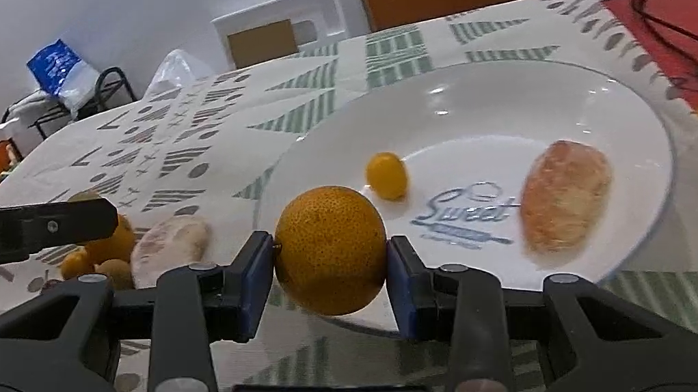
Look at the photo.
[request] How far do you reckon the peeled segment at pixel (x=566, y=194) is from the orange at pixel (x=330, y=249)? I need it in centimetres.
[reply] 14 cm
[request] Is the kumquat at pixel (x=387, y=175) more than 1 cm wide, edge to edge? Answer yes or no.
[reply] yes
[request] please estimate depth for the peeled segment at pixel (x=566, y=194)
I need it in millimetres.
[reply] 217 mm
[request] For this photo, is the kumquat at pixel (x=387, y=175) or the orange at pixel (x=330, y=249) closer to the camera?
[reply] the orange
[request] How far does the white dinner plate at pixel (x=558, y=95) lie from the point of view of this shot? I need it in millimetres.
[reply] 278 mm
